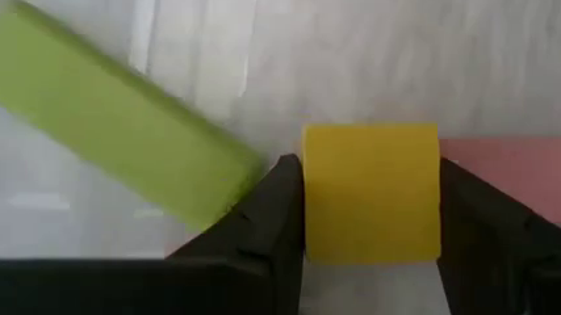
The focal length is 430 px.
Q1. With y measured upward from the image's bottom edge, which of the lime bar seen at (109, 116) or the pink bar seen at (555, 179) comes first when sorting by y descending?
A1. The lime bar.

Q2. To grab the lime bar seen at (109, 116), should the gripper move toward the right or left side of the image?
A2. Left.

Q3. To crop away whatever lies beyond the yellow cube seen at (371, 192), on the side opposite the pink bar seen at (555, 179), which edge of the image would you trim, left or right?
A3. Left.

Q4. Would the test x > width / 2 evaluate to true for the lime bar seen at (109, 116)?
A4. No.

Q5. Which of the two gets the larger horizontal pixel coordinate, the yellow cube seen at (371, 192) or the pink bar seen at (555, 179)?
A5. The pink bar.

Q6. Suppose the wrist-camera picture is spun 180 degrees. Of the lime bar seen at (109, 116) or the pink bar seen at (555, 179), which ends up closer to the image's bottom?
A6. The lime bar.

